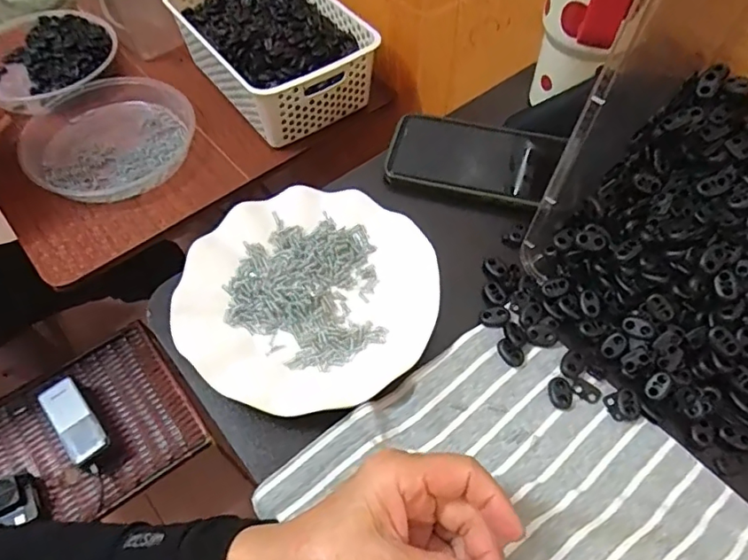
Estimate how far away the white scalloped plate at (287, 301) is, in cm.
40.0
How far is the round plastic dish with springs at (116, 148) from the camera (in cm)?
79.8
